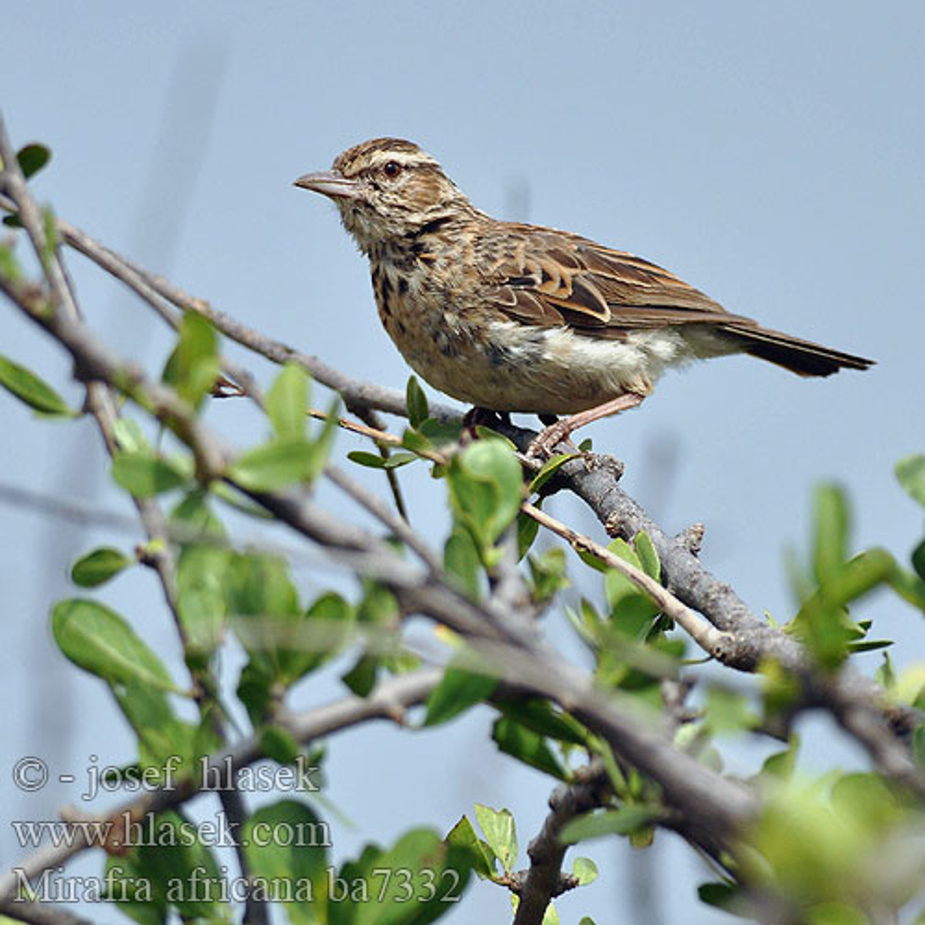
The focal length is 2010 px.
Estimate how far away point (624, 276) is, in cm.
58.7
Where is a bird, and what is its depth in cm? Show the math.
Pixel: (528, 300)
Opposite edges: (295, 184), (866, 367)
Apparent size = √((866 - 295)² + (367 - 184)²) = 600 px
Real size ≈ 16.8 cm
Depth = focal length · real size / apparent size = 2010 · 16.8 / 600 = 56.3 cm
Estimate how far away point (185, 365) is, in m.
0.269
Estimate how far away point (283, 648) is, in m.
0.267
